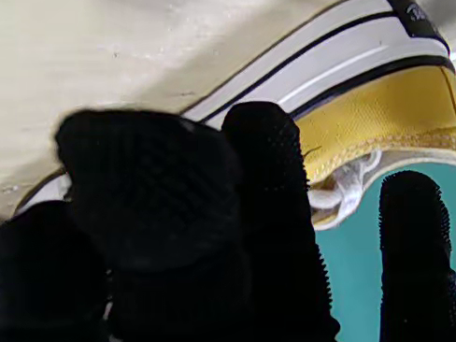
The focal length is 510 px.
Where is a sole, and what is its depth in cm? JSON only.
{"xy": [372, 36], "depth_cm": 17.6}
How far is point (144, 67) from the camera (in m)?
0.178
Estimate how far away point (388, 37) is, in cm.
17.5
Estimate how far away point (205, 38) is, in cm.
17.6
